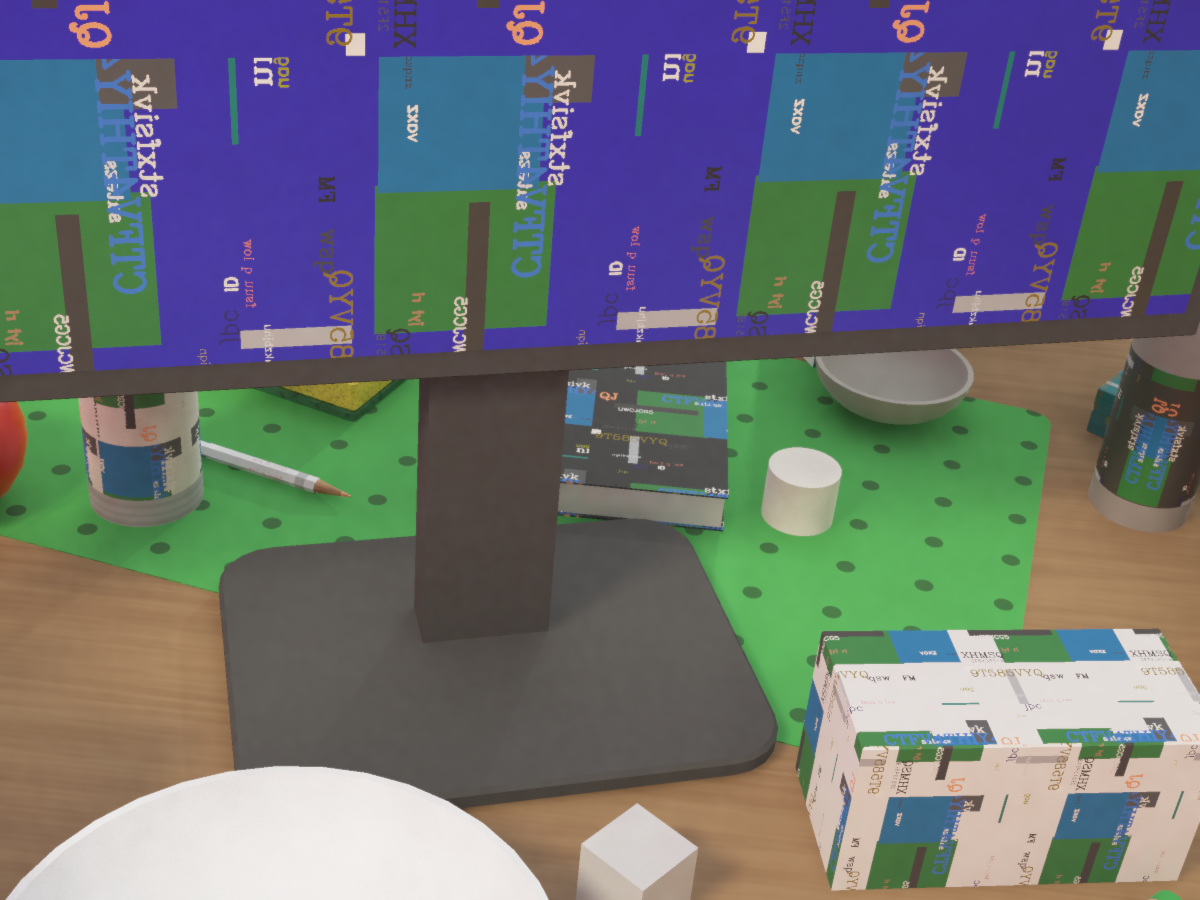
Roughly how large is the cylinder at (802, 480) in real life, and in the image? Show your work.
Physical span: about 4.4 cm
Endpoints: (793, 534), (808, 449)
Apparent span = sqrt((808 - 793)^2 + (534 - 449)^2) = 86 px
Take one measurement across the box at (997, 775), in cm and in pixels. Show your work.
Physical span: about 9.6 cm
Endpoints: (996, 630), (999, 885)
Apparent span = sqrt((999 - 996)^2 + (885 - 630)^2) = 255 px
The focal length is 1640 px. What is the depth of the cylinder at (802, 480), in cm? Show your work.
Distance = focal length * physical span / apparent span = 1640 * 4.4 / 86 = 83.9 cm
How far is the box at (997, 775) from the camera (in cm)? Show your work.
Distance = focal length * physical span / apparent span = 1640 * 9.6 / 255 = 61.7 cm
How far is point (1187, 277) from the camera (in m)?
0.681
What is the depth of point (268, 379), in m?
0.603
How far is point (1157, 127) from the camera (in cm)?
63.6
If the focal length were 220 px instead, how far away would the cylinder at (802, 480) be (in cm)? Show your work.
Distance = focal length * physical span / apparent span = 220 * 4.4 / 86 = 11.3 cm
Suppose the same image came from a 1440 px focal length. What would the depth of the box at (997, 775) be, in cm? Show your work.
Distance = focal length * physical span / apparent span = 1440 * 9.6 / 255 = 54.2 cm
